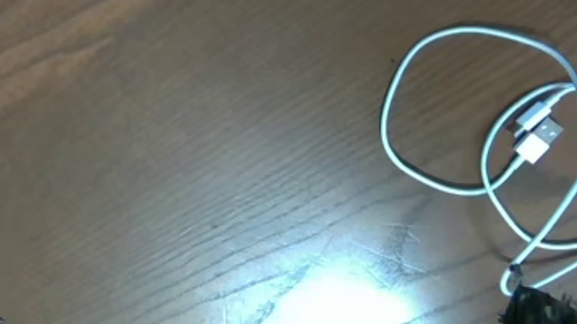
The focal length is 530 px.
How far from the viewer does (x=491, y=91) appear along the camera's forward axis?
1.042ft

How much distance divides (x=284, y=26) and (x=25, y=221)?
206 millimetres

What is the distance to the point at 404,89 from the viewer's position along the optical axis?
31.6 cm

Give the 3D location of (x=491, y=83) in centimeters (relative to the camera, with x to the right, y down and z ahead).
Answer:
(11.6, -4.6, 31.7)

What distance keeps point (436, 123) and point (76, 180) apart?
22.2 cm

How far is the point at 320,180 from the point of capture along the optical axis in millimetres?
324

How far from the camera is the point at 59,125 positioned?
1.030 ft

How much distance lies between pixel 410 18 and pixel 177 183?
0.169 meters

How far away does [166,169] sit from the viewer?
321 millimetres

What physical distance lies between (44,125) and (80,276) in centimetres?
10.1

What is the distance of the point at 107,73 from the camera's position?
12.16 inches

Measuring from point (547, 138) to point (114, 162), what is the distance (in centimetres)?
25.7

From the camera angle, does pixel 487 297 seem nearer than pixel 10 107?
No

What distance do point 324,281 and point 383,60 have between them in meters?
0.139

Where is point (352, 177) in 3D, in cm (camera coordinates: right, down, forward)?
(3.7, 0.9, 32.5)

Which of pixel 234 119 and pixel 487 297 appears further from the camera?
pixel 487 297

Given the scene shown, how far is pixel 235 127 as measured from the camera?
1.041 ft

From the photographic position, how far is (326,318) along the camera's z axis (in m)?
0.341

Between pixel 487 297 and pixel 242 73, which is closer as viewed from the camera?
pixel 242 73

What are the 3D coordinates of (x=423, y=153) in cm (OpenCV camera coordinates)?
(7.9, -0.6, 32.3)

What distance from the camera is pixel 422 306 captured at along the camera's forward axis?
341mm
